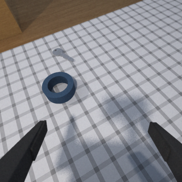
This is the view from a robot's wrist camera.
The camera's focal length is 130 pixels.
**Question:** Distance of the spot at pixel (180, 130) from the lens?
A) 17.9 centimeters
B) 8.9 centimeters
**Answer:** A)

**Question:** the depth at the spot at pixel (21, 14)?
A) 112.4 centimeters
B) 216.0 centimeters
**Answer:** B)

**Question:** Would you say the key at (61, 54) sits under 60 centimeters away from the camera?
A) No
B) Yes
**Answer:** B)

**Question:** Distance of the spot at pixel (7, 105) from the lens?
A) 96.9 centimeters
B) 46.0 centimeters
C) 21.8 centimeters
**Answer:** C)

**Question:** what is distance of the spot at pixel (161, 69) to the camera
A) 46.3 centimeters
B) 90.3 centimeters
C) 23.7 centimeters
D) 12.2 centimeters
**Answer:** C)

**Question:** Need depth of the spot at pixel (83, 96) from the camera.
A) 21.8 centimeters
B) 14.3 centimeters
**Answer:** A)

